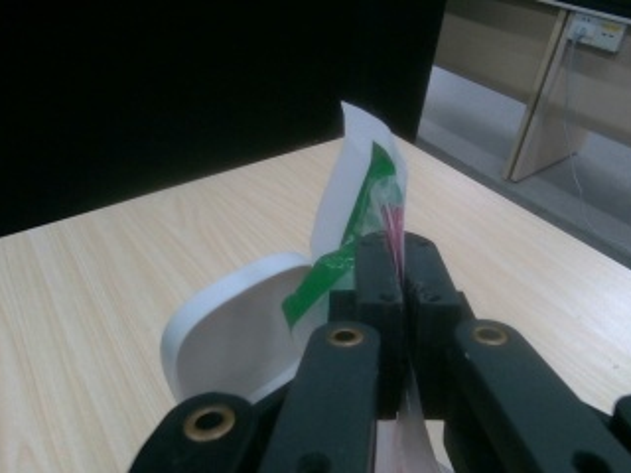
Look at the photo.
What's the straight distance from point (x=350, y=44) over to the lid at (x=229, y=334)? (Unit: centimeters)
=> 108.9 cm
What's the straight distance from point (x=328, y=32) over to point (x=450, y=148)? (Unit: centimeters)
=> 119.7 cm
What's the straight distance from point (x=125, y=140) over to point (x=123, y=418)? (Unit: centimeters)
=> 65.6 cm
